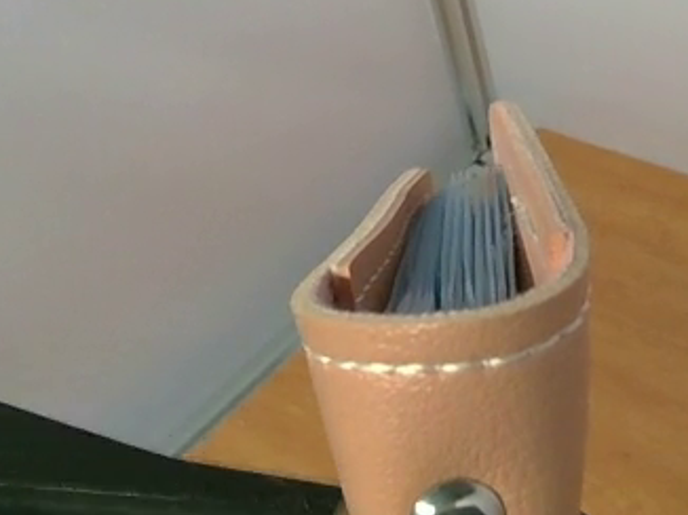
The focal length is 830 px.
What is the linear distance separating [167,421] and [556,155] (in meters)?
0.43

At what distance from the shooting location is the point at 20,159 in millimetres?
582

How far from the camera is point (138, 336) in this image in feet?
2.27

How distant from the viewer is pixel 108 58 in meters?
0.60

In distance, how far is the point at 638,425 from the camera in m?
0.56

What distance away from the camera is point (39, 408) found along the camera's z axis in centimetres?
66.0

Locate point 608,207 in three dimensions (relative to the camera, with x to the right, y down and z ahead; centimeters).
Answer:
(23.7, -4.4, 72.0)

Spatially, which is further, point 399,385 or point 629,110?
point 629,110

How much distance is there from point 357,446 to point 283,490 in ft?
0.22

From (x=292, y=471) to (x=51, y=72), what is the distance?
324mm

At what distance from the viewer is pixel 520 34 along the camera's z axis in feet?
2.50

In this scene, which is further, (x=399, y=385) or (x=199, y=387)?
(x=199, y=387)

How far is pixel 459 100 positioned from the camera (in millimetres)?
847

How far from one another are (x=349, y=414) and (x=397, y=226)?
29 mm

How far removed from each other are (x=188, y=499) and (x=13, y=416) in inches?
1.15

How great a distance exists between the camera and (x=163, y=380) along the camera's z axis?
725mm

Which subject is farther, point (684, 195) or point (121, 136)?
point (684, 195)

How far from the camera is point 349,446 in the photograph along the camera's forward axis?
61 mm

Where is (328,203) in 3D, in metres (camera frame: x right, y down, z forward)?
(-0.012, -0.049, 0.777)

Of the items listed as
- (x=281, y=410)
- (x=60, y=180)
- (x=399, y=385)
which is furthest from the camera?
(x=281, y=410)

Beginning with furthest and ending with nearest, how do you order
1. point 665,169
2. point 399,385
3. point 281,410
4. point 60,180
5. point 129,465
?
point 665,169, point 281,410, point 60,180, point 129,465, point 399,385

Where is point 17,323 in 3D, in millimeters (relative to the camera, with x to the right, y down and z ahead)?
(-227, 47, 624)

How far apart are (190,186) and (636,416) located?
1.252ft
